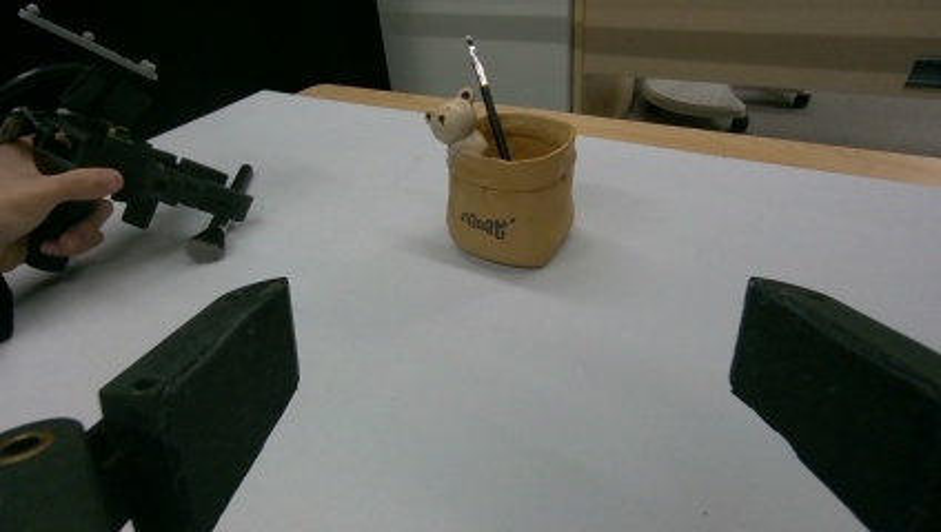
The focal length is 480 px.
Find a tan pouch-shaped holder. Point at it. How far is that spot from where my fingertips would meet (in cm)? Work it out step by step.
Where the fingertips would meet: at (507, 294), depth ≈ 11.2 cm
Tan pouch-shaped holder: at (511, 205), depth ≈ 28.0 cm
Forward = object depth − fingertip depth = 28.0 − 11.2 = 16.8 cm
Right of the fingertips ≈ 1.5 cm
Down from the fingertips ≈ -4.2 cm
Distance = √(forward² + right² + down²) = √(16.8² + 1.5² + (-4.2)²) = 17.4 cm
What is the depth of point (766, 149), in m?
0.437
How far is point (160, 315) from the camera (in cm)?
31.3
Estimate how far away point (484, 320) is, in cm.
27.7
